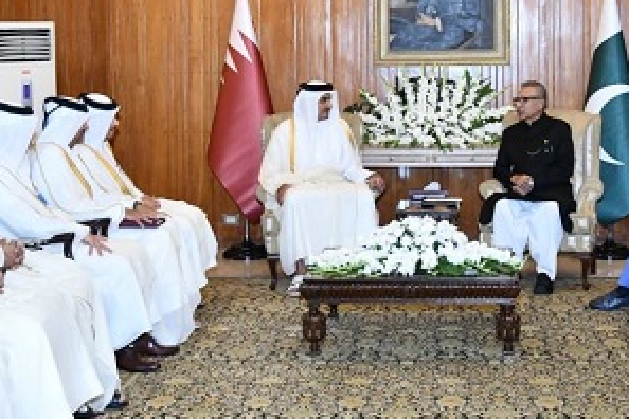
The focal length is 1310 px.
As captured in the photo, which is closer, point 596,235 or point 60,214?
point 60,214

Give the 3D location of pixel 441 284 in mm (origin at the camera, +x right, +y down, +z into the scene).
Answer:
(715, 422, 7389)

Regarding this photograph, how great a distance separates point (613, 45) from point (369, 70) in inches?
83.5

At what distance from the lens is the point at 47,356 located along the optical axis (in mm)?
5657

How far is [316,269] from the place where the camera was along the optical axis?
24.8 ft

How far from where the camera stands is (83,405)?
252 inches

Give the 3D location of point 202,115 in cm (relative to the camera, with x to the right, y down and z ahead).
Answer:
(-99, -83, 1165)

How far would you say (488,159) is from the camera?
10.6 metres

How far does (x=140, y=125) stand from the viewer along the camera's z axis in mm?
11716

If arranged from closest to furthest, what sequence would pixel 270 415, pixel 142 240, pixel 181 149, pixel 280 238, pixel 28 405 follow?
pixel 28 405
pixel 270 415
pixel 142 240
pixel 280 238
pixel 181 149

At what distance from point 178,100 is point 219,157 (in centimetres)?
82

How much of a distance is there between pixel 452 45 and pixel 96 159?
4.01 metres

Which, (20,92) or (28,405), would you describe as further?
(20,92)

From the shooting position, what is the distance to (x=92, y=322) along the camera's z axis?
6.58m

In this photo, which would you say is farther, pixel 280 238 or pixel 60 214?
pixel 280 238

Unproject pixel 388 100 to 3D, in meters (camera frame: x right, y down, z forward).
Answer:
(0.64, -0.94, 11.25)

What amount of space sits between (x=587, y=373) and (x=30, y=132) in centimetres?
335

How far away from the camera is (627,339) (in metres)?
8.03

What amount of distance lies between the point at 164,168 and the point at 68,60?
132cm

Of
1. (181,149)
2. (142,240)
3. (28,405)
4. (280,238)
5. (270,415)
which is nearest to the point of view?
(28,405)

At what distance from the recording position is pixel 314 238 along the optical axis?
31.8ft

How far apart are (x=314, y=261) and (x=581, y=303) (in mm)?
2427

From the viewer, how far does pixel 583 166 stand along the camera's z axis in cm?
1013
